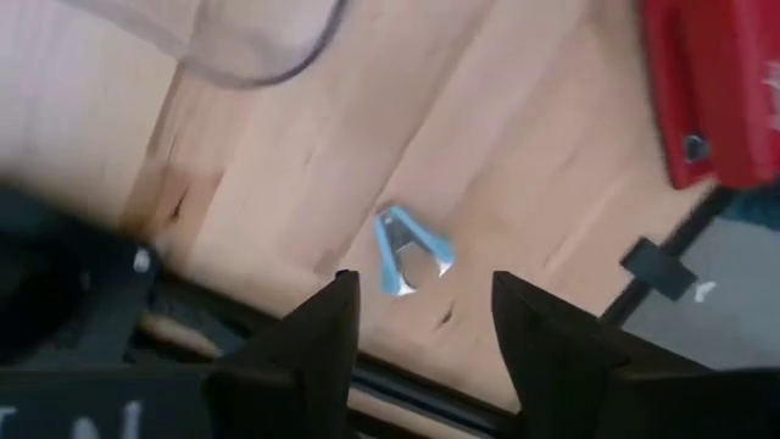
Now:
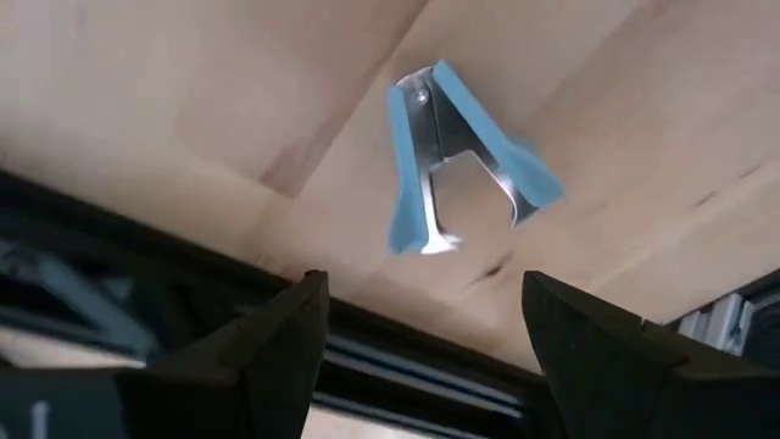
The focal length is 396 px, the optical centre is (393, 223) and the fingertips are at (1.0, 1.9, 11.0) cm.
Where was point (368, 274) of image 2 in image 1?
[372, 326]
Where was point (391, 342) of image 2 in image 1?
[392, 375]
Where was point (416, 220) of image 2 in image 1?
[392, 276]
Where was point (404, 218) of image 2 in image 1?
[386, 276]
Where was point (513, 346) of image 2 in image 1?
[475, 382]
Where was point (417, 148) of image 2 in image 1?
[389, 241]
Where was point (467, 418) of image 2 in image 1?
out of view
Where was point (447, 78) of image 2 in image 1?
[400, 212]
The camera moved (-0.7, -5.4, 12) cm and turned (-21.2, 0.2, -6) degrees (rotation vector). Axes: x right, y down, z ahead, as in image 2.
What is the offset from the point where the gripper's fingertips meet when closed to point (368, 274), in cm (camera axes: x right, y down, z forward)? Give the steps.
In image 1: (372, 326)
Lens distortion: small
Without the rotation = (372, 326) rotated by (21.2, -0.2, 6) degrees = (368, 175)
Parallax in y = 175 − 274 = -99 px
Pixels from centre = 175 − 223 = -48 px
Depth = (focal length × move down − pixels from centre × move ahead) ÷ parallax = (396 × (-5.4) − (-48) × 12) ÷ (-99) = (-2138.4 − (-576)) ÷ (-99) = -1562.4 ÷ (-99) = 15.8 cm
Right of the camera = (x − centre x) × depth ÷ focal length = (368 − 393) × 15.8 ÷ 396 = -1.0 cm
Down from the camera = (y − centre y) × depth ÷ focal length = (274 − 223) × 15.8 ÷ 396 = 2.0 cm
Offset = (right, down, depth) − fingertips = (-1.0, 2.0, 15.8) − (1.0, 1.9, 11.0) = (-2.0, 0.1, 4.8) cm
Between the fingers? no
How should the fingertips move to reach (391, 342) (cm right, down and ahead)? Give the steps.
In image 1: (392, 375)
Lens distortion: small
Without the rotation = (392, 375) rotated by (21.2, -0.2, 6) degrees = (383, 221)
Parallax in y = 221 − 342 = -121 px
Pixels from centre = 221 − 223 = -2 px
Depth = (focal length × move down − pixels from centre × move ahead) ÷ parallax = (396 × (-5.4) − (-2) × 12) ÷ (-121) = (-2138.4 − (-24)) ÷ (-121) = -2114.4 ÷ (-121) = 17.5 cm
Right of the camera = (x − centre x) × depth ÷ focal length = (391 − 393) × 17.5 ÷ 396 = -0.1 cm
Down from the camera = (y − centre y) × depth ÷ focal length = (342 − 223) × 17.5 ÷ 396 = 5.3 cm
Offset = (right, down, depth) − fingertips = (-0.1, 5.3, 17.5) − (1.0, 1.9, 11.0) = (-1.1, 3.4, 6.5) cm
Between the fingers? no
